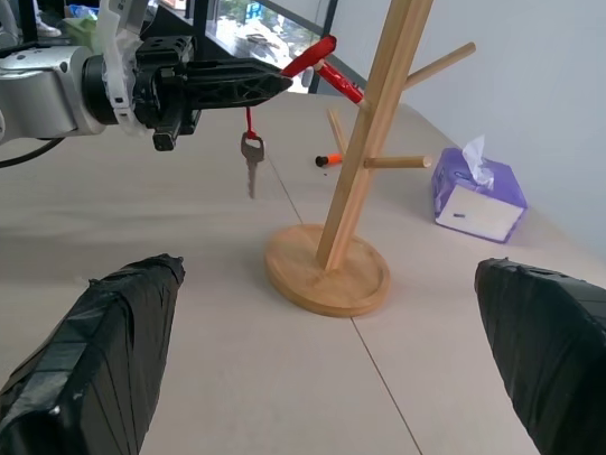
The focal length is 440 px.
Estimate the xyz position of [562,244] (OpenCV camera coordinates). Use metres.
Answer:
(0.345, 0.023, 0.596)

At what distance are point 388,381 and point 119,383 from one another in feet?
1.035

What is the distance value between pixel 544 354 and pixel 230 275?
353mm

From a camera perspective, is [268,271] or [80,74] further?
[268,271]

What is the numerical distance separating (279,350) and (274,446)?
0.265ft

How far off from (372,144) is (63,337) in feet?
1.066

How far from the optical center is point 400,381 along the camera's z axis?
352 millimetres

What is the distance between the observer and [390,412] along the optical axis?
326mm

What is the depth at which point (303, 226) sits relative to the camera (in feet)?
1.557

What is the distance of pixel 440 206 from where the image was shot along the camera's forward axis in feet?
1.862

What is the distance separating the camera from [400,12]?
1.024 feet

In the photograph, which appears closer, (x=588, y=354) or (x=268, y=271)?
(x=588, y=354)

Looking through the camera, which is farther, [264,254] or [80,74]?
[264,254]

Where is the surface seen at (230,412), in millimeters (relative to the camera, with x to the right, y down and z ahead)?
(-50, 128, 298)

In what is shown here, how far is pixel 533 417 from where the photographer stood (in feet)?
0.263

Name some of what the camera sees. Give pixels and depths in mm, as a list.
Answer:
- small silver key (251, 149): 376 mm

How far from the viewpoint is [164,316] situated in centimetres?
9.2

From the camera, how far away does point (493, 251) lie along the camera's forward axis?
1.783ft
